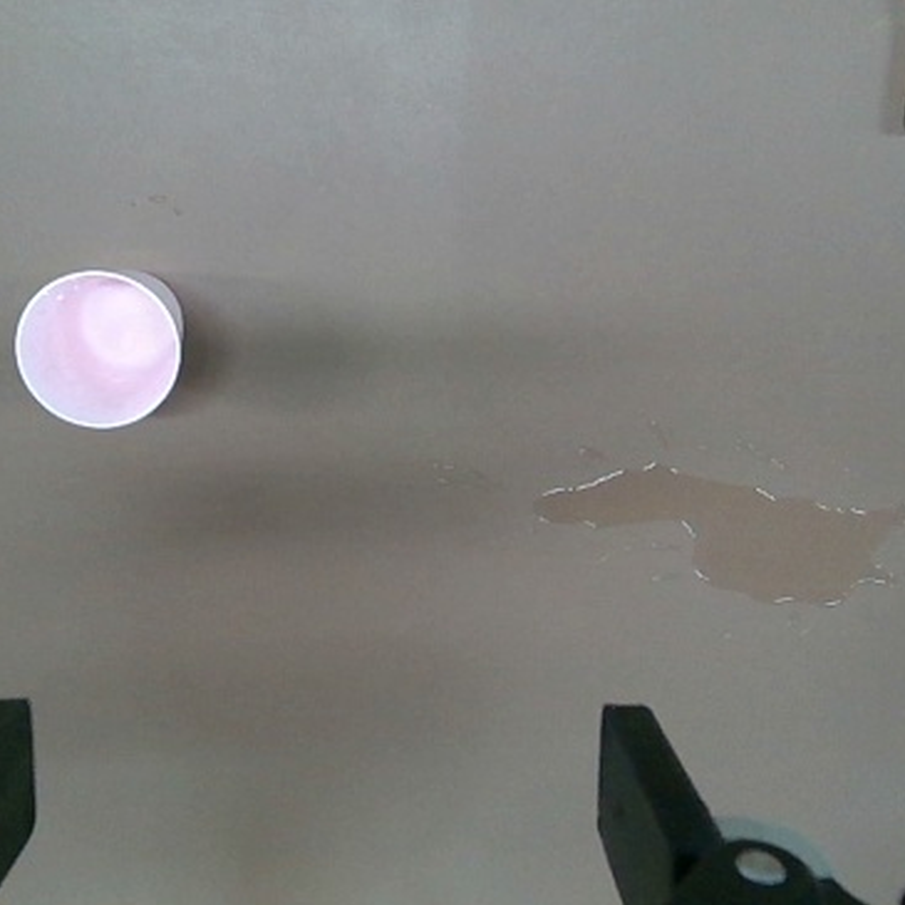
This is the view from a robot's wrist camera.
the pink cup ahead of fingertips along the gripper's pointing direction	15 inches
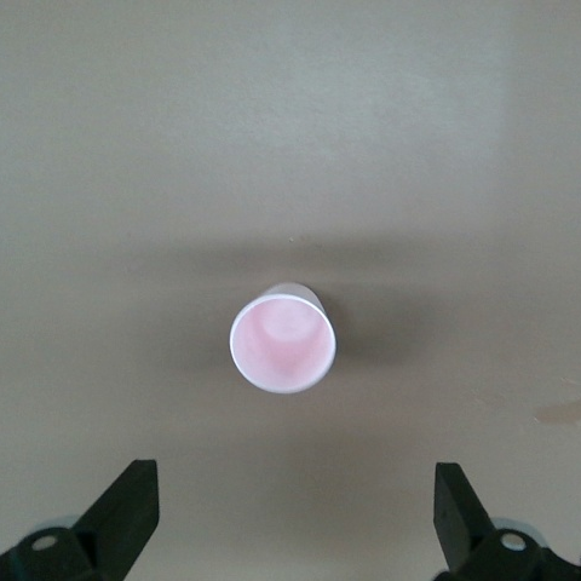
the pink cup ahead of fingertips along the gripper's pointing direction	10 inches
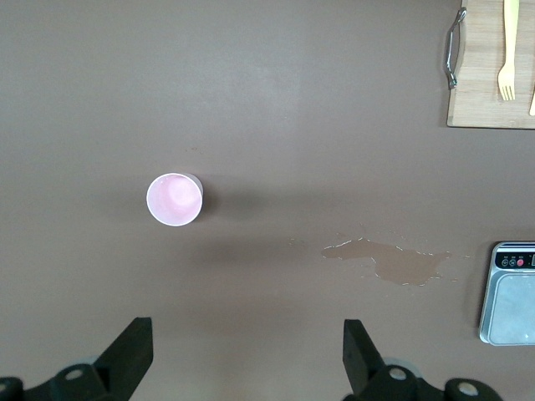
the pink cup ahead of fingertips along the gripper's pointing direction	15 inches
